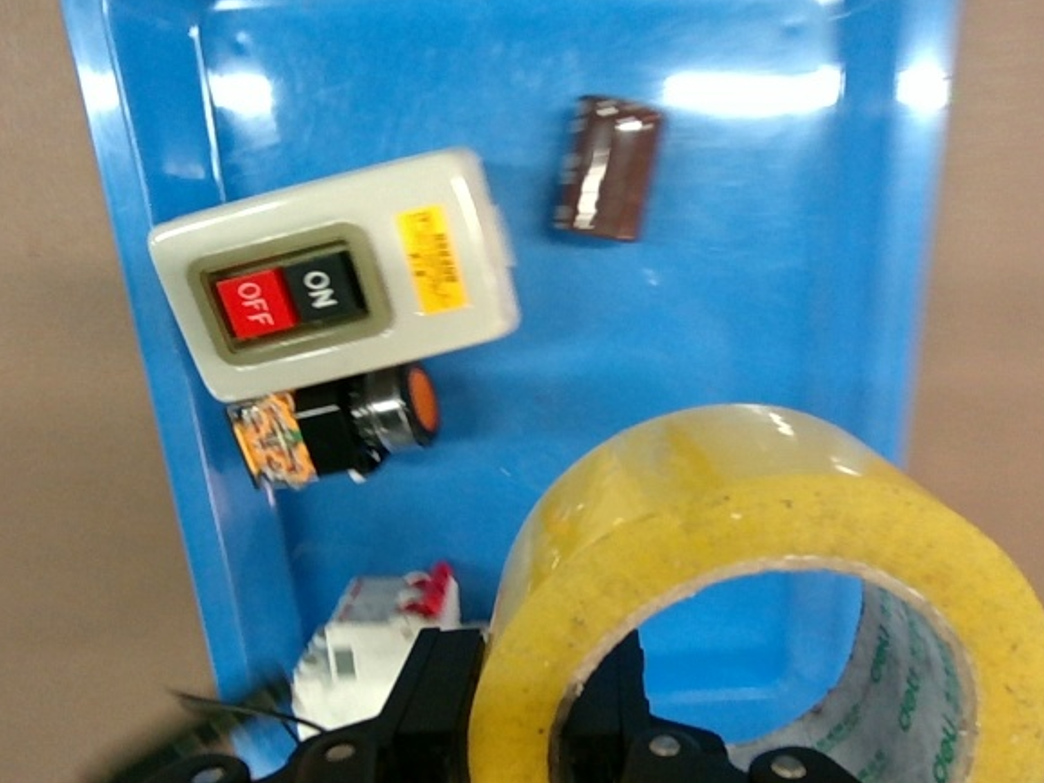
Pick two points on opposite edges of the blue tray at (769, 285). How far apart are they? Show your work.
Actual size ≈ 26.3 cm
Edges: (139, 339), (915, 339)
Apparent size = 915 − 139 = 776 px
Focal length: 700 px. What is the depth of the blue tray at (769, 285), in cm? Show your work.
Distance = focal length × actual size / apparent size = 700 × 26.3 / 776 = 23.7 cm
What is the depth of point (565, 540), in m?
0.115
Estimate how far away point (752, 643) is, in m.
0.310
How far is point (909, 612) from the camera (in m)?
0.135
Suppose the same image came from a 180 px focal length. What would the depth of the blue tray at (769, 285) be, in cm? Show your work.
Distance = focal length × actual size / apparent size = 180 × 26.3 / 776 = 6.1 cm
